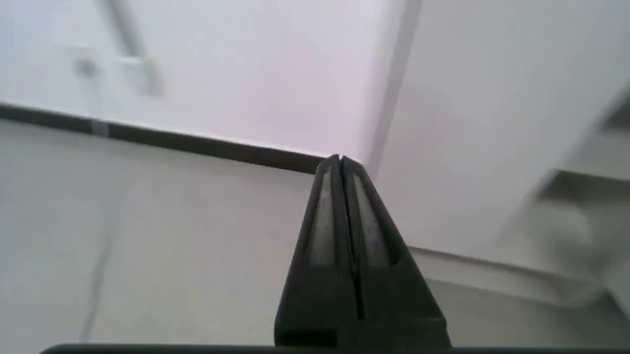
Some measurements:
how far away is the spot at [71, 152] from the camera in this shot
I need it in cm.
94.8 cm
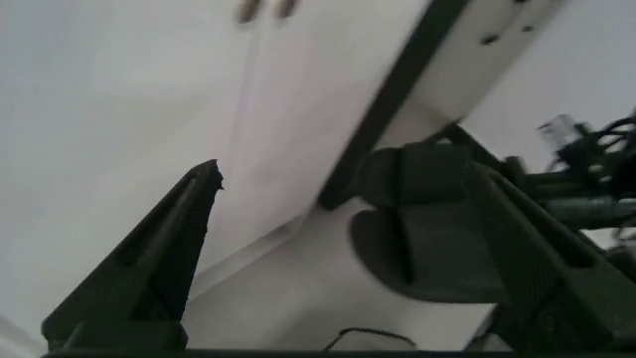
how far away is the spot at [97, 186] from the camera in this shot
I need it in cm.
23.8 cm
